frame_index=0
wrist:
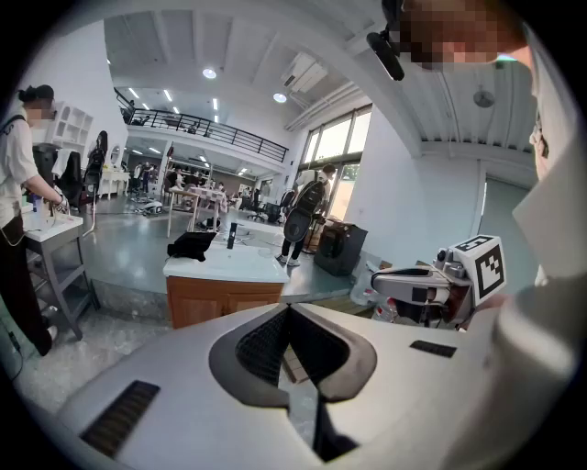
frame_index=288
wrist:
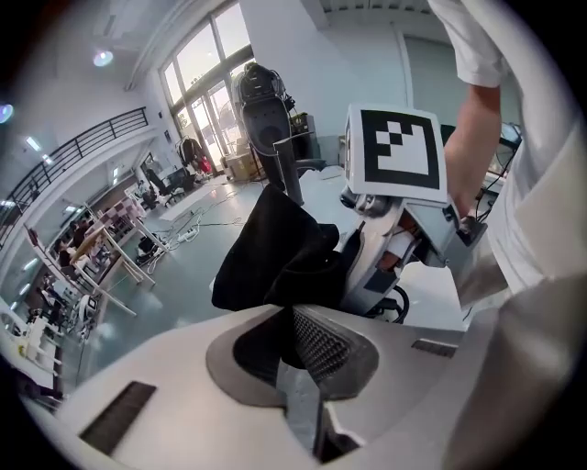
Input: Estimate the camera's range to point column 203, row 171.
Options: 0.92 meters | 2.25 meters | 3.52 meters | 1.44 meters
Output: 3.52 meters
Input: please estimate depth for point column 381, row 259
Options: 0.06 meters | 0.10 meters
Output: 0.10 meters
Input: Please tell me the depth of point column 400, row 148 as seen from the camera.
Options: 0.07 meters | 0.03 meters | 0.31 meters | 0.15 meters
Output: 0.07 meters
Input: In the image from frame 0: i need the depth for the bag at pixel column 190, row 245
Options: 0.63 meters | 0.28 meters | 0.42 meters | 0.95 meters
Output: 0.63 meters
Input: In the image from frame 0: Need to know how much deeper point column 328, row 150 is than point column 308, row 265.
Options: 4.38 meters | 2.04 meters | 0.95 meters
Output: 2.04 meters
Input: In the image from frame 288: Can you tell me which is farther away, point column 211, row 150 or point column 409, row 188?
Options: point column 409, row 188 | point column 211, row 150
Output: point column 211, row 150
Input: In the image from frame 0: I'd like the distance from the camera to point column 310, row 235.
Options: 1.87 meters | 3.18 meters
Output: 3.18 meters
